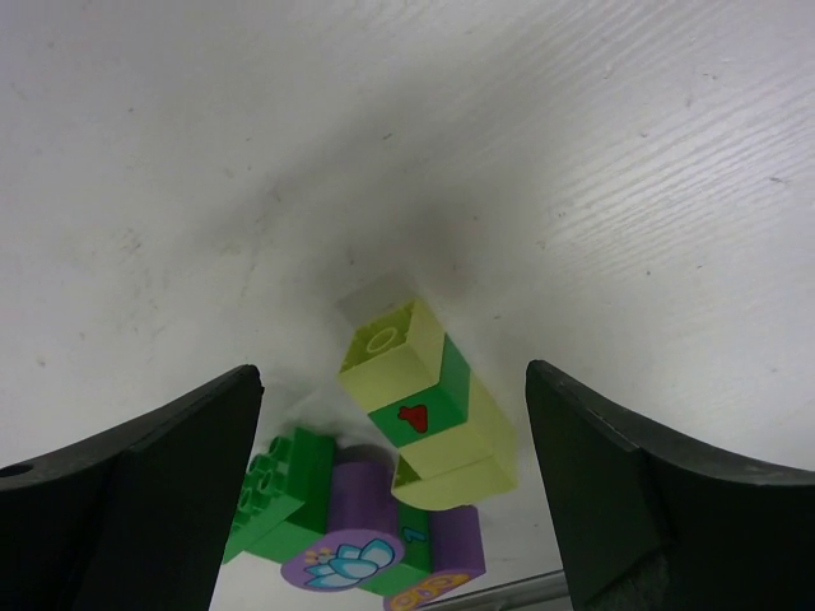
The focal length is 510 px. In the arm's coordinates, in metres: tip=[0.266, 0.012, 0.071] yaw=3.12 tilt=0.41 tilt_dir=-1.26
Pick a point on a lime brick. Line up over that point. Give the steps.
Lime brick: at (391, 362)
Going straight down, the gripper lands at: (406, 327)
Gap right in the picture ≈ -0.004 m
Gap up in the picture ≈ -0.008 m
Picture right, in the arm's axes = (cos(yaw), sin(yaw)) = (cos(3.12), sin(3.12)) = (-1.000, 0.022)
Picture up, in the arm's axes = (-sin(yaw), cos(yaw)) = (-0.022, -1.000)
Move = gap right × picture right + gap up × picture up = -0.004 × (-1.000, 0.022) + (-0.008) × (-0.022, -1.000) = (0.004, 0.008) m
Goal = tip + move = (0.266, 0.012) + (0.004, 0.008) = (0.270, 0.020) m
Length of the move = √(0.004² + 0.008²) = 0.009 m
Already lined up (within 0.02 m)? 0.009 < 0.02, so yes
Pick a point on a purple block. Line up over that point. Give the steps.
Purple block: at (361, 546)
Going straight down, the gripper lands at: (406, 327)
Gap right in the picture ≈ -0.018 m
Gap up in the picture ≈ -0.096 m
Picture right, in the arm's axes = (cos(yaw), sin(yaw)) = (cos(3.12), sin(3.12)) = (-1.000, 0.022)
Picture up, in the arm's axes = (-sin(yaw), cos(yaw)) = (-0.022, -1.000)
Move = gap right × picture right + gap up × picture up = -0.018 × (-1.000, 0.022) + (-0.096) × (-0.022, -1.000) = (0.020, 0.096) m
Goal = tip + move = (0.266, 0.012) + (0.020, 0.096) = (0.286, 0.108) m
Length of the move = √(0.020² + 0.096²) = 0.098 m
Already lined up (within 0.02 m)? 0.098 ≥ 0.02, so no
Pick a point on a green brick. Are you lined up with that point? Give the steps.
Green brick: at (446, 400)
Going straight down, the gripper lands at: (406, 327)
Gap right in the picture ≈ 0.016 m
Gap up in the picture ≈ -0.024 m
Picture right, in the arm's axes = (cos(yaw), sin(yaw)) = (cos(3.12), sin(3.12)) = (-1.000, 0.022)
Picture up, in the arm's axes = (-sin(yaw), cos(yaw)) = (-0.022, -1.000)
Move = gap right × picture right + gap up × picture up = 0.016 × (-1.000, 0.022) + (-0.024) × (-0.022, -1.000) = (-0.015, 0.024) m
Goal = tip + move = (0.266, 0.012) + (-0.015, 0.024) = (0.251, 0.036) m
Length of the move = √((-0.015)² + 0.024²) = 0.028 m
Lined up (within 0.02 m)? 0.028 ≥ 0.02, so no
